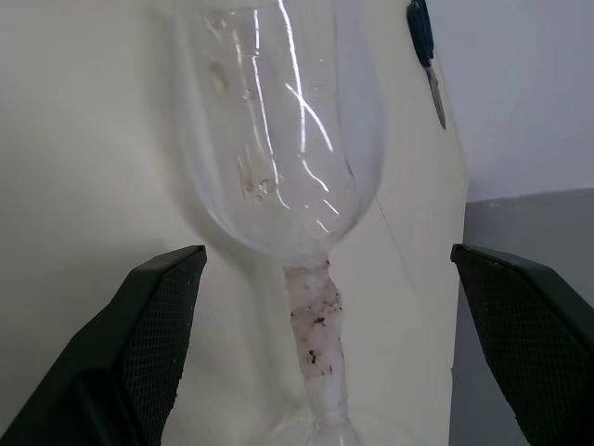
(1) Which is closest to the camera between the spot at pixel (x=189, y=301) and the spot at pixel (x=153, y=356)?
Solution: spot at pixel (x=153, y=356)
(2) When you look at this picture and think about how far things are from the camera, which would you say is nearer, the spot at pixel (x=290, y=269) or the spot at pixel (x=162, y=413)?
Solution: spot at pixel (x=162, y=413)
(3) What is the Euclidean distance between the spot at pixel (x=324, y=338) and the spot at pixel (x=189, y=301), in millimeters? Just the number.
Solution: 57
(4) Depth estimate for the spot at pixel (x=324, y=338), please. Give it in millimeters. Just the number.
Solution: 127
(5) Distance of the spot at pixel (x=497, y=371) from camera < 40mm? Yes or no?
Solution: no
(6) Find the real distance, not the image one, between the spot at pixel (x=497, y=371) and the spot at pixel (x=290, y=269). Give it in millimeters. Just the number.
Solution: 70
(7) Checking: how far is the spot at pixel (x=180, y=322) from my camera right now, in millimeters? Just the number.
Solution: 81
